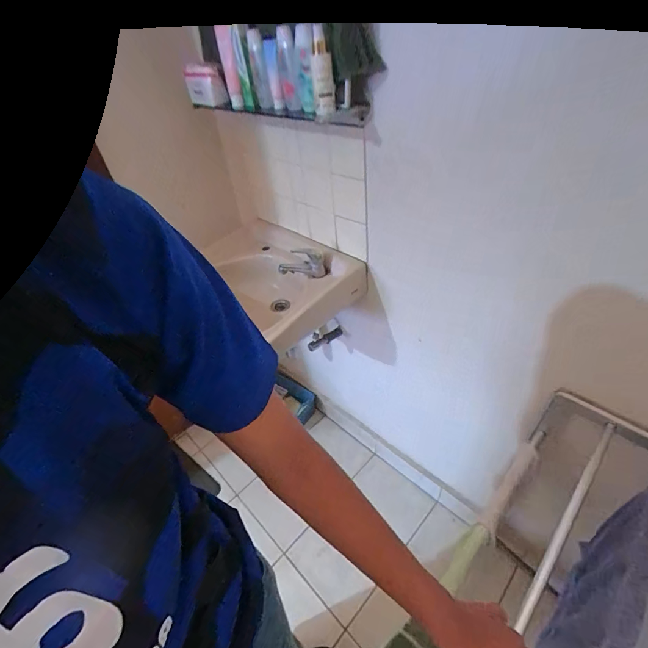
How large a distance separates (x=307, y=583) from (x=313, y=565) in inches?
2.13

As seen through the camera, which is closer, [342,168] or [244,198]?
[342,168]

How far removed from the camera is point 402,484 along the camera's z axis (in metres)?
1.403

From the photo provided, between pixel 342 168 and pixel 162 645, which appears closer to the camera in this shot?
pixel 162 645

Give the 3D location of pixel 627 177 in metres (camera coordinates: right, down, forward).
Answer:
(0.328, -0.158, 0.382)

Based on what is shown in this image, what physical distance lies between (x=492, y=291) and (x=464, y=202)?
24.0 cm

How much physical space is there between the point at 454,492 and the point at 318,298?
0.825m

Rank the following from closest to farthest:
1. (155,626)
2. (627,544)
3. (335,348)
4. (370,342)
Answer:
(155,626) < (627,544) < (370,342) < (335,348)

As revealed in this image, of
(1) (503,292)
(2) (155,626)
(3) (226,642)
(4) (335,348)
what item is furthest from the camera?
(4) (335,348)

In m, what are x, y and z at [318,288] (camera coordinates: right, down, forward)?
(-0.015, -0.101, 1.021)

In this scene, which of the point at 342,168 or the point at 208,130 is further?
the point at 208,130

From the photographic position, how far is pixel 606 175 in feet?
1.248

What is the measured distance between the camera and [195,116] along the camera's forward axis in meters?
1.194

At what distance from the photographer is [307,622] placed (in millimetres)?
1099

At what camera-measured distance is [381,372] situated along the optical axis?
121.7 centimetres

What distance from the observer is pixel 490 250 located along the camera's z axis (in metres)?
0.681

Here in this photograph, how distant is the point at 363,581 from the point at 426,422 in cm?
54.9

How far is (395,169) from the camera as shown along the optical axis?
79.3 centimetres

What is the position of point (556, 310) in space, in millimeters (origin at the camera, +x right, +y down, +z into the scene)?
(492, -29, 748)

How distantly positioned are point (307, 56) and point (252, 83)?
0.195 meters

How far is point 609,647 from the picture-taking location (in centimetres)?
46.6

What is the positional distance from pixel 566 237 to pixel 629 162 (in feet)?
0.677

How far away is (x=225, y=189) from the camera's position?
127.4 cm
